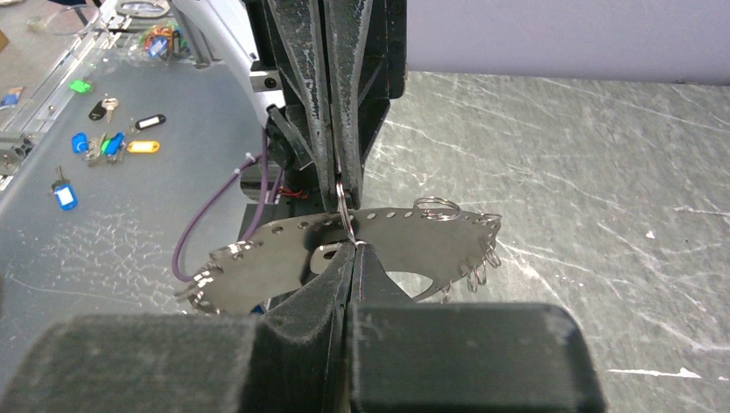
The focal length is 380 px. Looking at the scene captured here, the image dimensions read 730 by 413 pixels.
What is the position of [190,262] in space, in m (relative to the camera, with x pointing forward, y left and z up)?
(0.500, 0.228, -0.074)

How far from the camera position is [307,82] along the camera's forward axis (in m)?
0.13

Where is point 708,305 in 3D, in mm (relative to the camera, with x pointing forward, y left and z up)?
(452, -421, -122)

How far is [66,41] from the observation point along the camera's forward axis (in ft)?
2.67

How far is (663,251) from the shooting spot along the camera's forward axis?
492 mm

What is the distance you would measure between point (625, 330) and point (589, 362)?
0.52 metres

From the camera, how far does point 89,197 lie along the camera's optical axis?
563 millimetres

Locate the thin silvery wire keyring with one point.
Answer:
[343,206]

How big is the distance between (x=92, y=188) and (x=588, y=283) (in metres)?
0.71

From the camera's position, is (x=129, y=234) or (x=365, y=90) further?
(x=129, y=234)

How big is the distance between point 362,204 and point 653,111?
529 millimetres

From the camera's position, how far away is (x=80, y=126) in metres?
0.64

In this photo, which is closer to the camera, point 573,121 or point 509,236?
point 509,236

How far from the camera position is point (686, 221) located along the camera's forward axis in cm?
51.5

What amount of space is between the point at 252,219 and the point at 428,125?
31.7cm

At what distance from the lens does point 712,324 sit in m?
0.44

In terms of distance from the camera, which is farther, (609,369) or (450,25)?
(450,25)

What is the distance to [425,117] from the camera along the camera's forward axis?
25.08 inches
